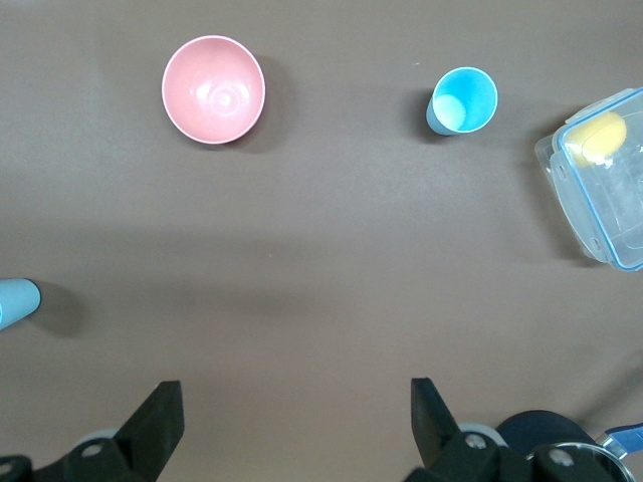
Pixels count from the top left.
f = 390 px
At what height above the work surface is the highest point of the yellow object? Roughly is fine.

66 mm

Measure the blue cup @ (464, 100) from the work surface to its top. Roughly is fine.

70 mm

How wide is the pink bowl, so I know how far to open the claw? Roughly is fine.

131 mm

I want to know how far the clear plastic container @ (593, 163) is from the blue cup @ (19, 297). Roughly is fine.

787 mm

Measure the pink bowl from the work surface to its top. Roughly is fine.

49 mm

